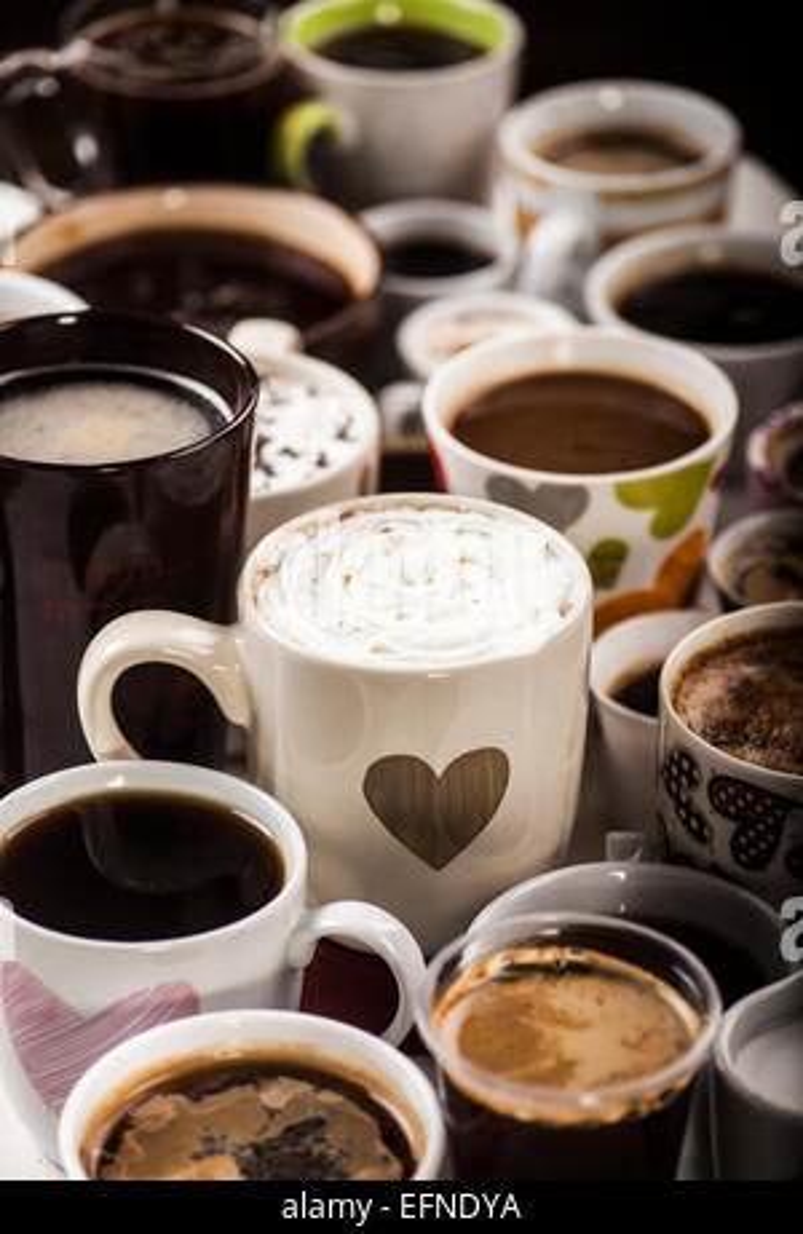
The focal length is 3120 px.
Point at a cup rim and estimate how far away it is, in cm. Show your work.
Pixel: (258, 1029)
Edge pixels: (78, 1080), (424, 1074)
Size in pixels = √((424 − 78)² + (1080 − 1074)²) = 346 px
Physical size ≈ 7.5 cm
Depth = focal length × physical size / size in pixels = 3120 × 7.5 / 346 = 67.6 cm
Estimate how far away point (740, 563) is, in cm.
89.5
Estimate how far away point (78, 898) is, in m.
0.729
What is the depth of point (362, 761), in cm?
74.1
